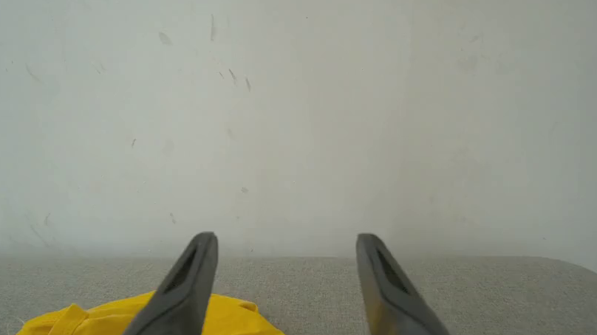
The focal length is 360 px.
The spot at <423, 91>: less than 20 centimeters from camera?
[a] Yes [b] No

[b]

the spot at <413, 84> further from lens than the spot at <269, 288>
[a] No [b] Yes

[b]

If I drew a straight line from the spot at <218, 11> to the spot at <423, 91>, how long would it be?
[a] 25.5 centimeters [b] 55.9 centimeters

[a]

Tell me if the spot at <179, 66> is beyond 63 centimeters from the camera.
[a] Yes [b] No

[b]

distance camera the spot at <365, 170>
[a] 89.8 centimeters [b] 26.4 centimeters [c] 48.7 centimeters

[c]

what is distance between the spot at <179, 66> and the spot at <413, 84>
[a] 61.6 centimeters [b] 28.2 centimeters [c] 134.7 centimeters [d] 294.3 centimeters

[b]

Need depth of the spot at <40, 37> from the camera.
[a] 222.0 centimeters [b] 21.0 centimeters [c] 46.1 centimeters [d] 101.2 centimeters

[c]

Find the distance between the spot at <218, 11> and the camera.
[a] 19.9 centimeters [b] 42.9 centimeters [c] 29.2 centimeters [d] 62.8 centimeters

[b]

